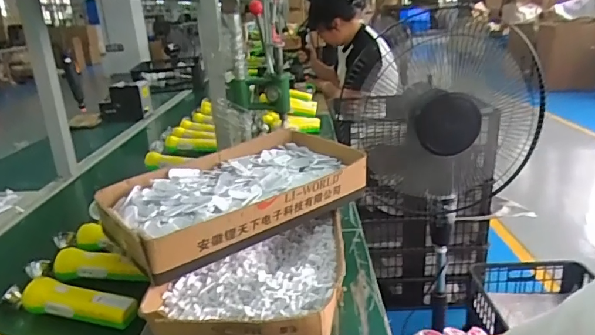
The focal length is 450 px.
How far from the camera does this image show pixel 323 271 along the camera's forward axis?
2.088ft

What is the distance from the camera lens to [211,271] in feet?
2.221

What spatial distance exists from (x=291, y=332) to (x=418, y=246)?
1.254 metres

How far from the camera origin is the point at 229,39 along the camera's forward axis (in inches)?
45.08

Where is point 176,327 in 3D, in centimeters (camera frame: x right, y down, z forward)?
(-14.4, 19.2, 53.6)

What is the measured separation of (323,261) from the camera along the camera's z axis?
2.217 ft

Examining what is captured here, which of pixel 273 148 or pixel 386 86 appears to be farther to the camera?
pixel 386 86

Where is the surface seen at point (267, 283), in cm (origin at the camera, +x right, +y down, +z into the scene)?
(-4.1, 15.6, 60.0)

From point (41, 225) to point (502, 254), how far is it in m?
1.994

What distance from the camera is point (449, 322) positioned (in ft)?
5.592

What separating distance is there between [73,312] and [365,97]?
1426mm

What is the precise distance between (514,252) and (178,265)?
2042 mm

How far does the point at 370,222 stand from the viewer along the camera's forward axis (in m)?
1.699

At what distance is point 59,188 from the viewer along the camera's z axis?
114.6cm

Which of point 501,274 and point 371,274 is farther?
point 501,274

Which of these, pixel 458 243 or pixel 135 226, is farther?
pixel 458 243

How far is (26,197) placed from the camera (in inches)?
43.66

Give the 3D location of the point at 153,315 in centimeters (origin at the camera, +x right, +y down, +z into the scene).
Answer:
(-17.5, 18.0, 54.4)

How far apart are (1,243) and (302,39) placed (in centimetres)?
163.0

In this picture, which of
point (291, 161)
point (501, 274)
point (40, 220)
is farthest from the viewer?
point (501, 274)

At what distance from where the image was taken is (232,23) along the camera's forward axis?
1117mm

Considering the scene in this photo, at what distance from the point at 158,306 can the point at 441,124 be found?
59.7cm

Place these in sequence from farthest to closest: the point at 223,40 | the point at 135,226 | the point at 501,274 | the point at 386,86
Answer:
the point at 386,86, the point at 501,274, the point at 223,40, the point at 135,226
